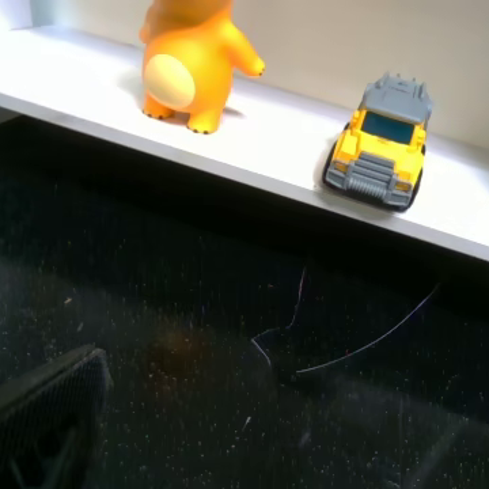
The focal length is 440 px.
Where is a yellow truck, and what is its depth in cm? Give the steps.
Pixel: (372, 170)
Opposite edges: (347, 125), (424, 151)
Apparent size = sqrt((424 - 347)^2 + (151 - 125)^2) = 81 px
Real size ≈ 5.1 cm
Depth = focal length * real size / apparent size = 440 * 5.1 / 81 = 27.7 cm
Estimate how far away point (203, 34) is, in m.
0.30
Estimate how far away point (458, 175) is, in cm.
37.8
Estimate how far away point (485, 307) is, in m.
0.39
